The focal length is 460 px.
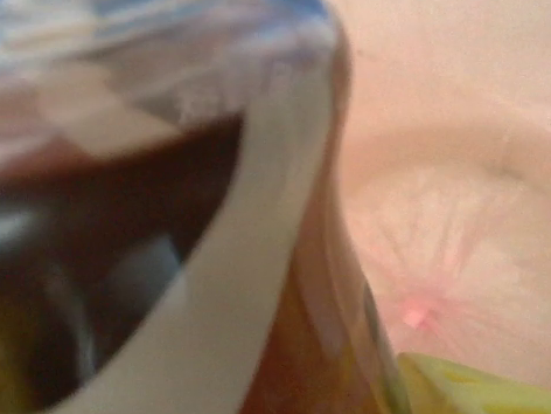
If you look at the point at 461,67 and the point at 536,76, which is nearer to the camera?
the point at 536,76

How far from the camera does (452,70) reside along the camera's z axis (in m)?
0.26

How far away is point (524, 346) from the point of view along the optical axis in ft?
1.10

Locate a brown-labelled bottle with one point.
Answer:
(216, 280)

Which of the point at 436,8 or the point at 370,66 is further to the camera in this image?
the point at 370,66

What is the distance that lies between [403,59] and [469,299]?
0.642 ft

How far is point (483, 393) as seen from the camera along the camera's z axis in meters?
0.08

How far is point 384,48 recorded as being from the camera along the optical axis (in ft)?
0.82

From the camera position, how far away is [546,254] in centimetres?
34.1

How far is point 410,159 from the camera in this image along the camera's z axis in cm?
38.0

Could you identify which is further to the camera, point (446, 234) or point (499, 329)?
point (446, 234)

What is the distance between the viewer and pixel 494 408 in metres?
0.07

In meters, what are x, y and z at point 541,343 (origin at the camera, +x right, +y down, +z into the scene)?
(0.185, 0.095, 0.333)

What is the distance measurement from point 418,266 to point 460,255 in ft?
0.11

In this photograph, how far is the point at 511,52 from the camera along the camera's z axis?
22.6 centimetres

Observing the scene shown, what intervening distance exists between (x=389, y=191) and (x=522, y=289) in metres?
0.12

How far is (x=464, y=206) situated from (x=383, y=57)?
16.4 centimetres

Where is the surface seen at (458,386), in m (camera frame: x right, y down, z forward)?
(0.030, 0.030, 0.078)
